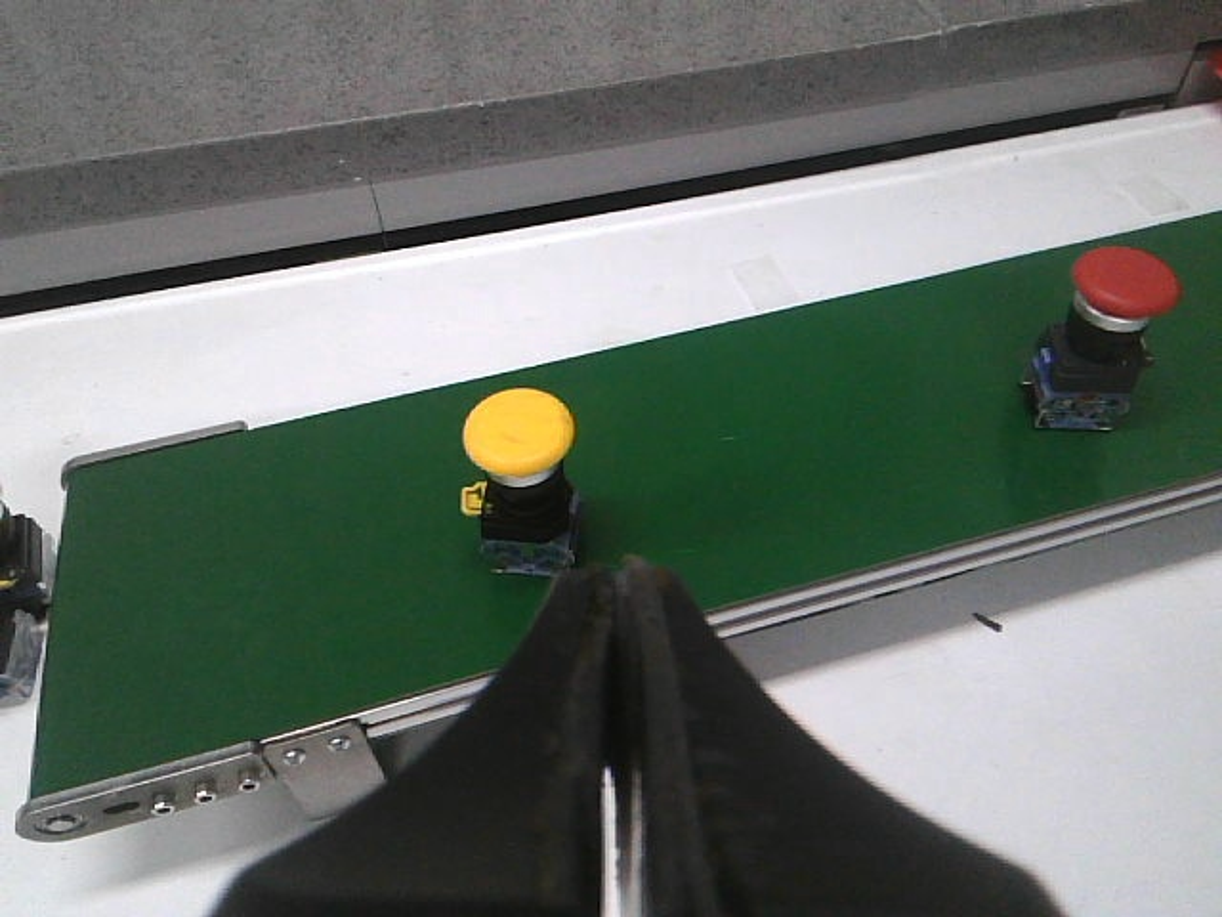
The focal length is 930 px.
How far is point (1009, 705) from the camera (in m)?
0.394
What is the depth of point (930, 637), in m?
0.416
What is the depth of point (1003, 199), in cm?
63.3
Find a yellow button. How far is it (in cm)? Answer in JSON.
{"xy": [520, 430], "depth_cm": 32.4}
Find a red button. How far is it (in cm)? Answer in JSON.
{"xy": [1121, 281], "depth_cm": 36.5}
